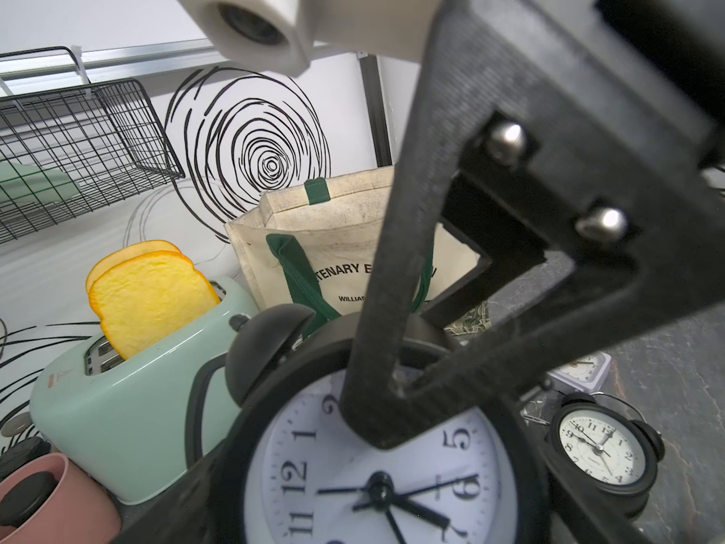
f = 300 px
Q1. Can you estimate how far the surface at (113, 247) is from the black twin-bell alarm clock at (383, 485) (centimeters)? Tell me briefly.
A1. Close to 54.4 cm.

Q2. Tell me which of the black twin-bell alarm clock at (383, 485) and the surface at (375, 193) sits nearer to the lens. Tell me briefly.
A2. It looks like the black twin-bell alarm clock at (383, 485) is nearer.

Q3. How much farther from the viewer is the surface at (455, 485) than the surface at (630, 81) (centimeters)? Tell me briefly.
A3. About 2.9 cm.

